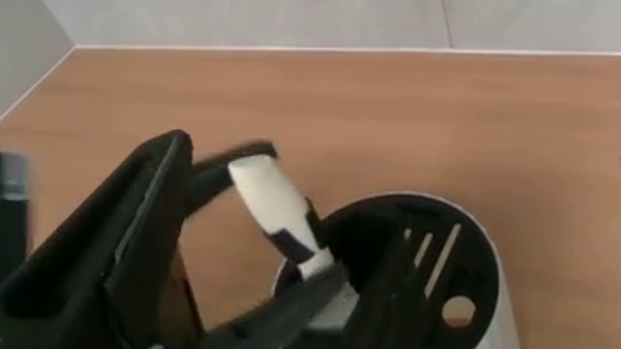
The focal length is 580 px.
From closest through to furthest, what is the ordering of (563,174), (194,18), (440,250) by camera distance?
(440,250)
(563,174)
(194,18)

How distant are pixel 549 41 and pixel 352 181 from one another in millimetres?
307

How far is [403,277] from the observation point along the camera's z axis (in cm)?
35.6

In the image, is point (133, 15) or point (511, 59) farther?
point (133, 15)

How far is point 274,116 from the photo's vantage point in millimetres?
882

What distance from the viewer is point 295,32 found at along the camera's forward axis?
2.921 ft

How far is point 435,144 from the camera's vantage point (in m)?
0.730

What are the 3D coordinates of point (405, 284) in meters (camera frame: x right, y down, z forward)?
(0.059, 0.068, 0.353)

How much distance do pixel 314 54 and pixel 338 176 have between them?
0.245m

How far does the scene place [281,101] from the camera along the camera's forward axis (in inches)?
34.95

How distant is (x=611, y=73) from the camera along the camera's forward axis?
0.677 m

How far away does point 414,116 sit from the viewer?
777 mm

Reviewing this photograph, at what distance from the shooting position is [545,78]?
71.1cm

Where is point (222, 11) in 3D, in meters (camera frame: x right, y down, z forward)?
(-0.137, -0.258, 0.925)

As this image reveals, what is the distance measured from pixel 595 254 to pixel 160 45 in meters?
0.820

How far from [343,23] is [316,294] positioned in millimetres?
576

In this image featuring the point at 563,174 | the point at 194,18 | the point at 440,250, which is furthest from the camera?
the point at 194,18

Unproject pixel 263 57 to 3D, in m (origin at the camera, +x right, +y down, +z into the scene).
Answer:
(-0.075, -0.191, 0.951)

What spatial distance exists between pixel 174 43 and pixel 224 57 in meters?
0.112

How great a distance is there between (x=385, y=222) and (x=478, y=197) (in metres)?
0.297

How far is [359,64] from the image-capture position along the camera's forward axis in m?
0.854

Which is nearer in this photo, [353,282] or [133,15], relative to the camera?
[353,282]
